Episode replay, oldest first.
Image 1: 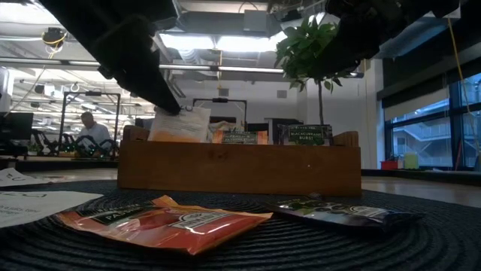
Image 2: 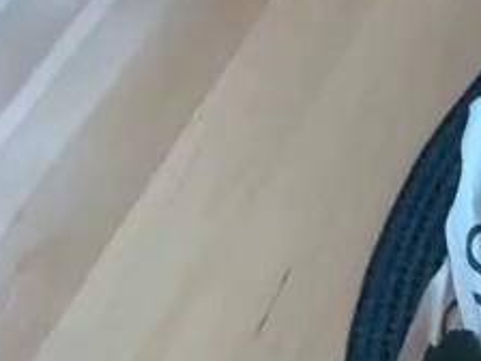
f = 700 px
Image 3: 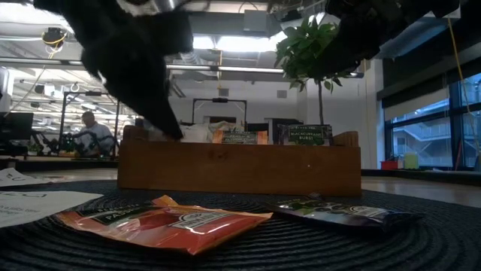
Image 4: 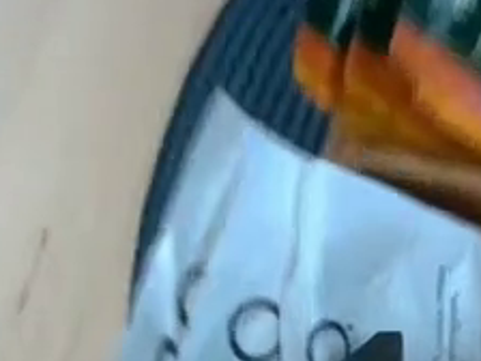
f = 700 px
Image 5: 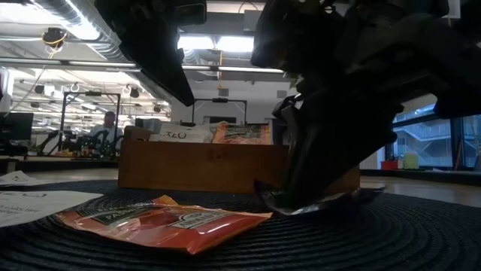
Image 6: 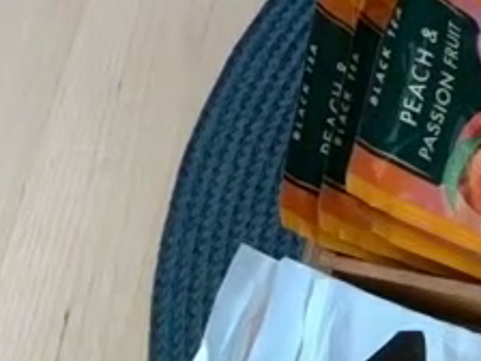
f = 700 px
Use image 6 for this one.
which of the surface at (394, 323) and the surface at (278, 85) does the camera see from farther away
the surface at (278, 85)
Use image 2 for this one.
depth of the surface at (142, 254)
around 25.8 centimetres
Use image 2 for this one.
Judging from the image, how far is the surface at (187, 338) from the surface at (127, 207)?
around 6.2 centimetres
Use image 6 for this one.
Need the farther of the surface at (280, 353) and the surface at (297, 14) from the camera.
the surface at (297, 14)
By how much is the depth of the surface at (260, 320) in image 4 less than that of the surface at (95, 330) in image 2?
14.7 centimetres
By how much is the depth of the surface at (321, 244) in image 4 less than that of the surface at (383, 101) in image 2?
14.9 centimetres
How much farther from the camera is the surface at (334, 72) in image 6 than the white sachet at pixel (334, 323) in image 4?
6.1 centimetres
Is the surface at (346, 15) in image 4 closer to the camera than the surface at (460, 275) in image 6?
yes
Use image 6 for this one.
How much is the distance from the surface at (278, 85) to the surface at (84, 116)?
around 6.6 centimetres
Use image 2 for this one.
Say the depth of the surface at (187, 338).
around 23.2 centimetres
